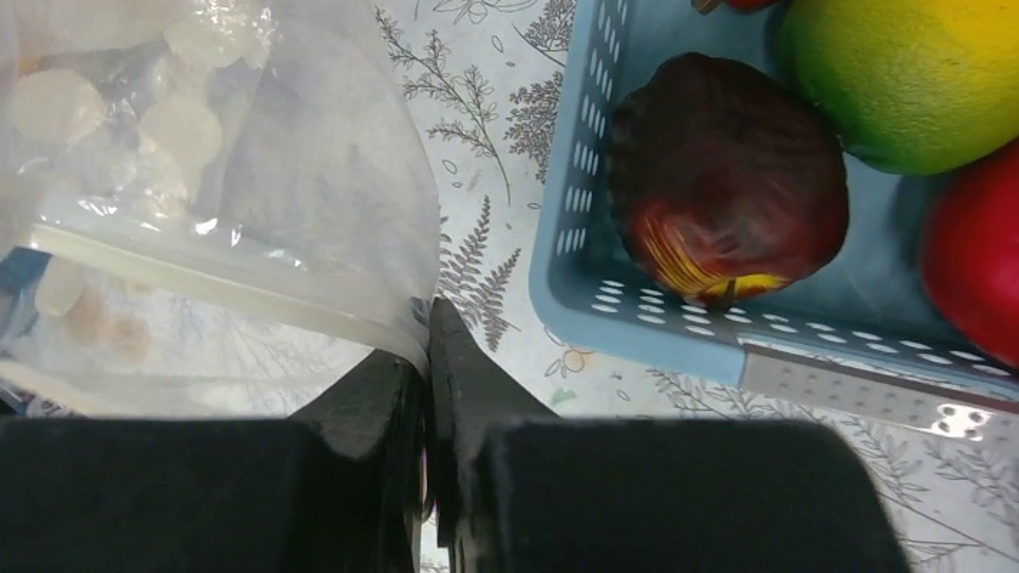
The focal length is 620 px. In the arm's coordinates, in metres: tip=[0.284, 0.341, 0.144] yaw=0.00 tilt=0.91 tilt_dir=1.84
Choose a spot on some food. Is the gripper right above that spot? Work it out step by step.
Food: pixel (728, 192)
Where the gripper would land: (535, 272)
Offset right in the image ≈ 0.072 m
Offset up in the image ≈ 0.030 m
Image right, in the arm's axes = (cos(yaw), sin(yaw)) = (cos(0.00), sin(0.00)) = (1.000, 0.000)
Image up, in the arm's axes = (-sin(yaw), cos(yaw)) = (0.000, 1.000)
Move = offset right × image right + offset up × image up = 0.072 × (1.000, 0.000) + 0.030 × (0.000, 1.000) = (0.072, 0.030) m
Target = tip + move = (0.284, 0.341) + (0.072, 0.030) = (0.356, 0.371) m
Length of the move = √(0.072² + 0.030²) = 0.078 m
Lined up (within 0.02 m)? 0.078 ≥ 0.02, so no
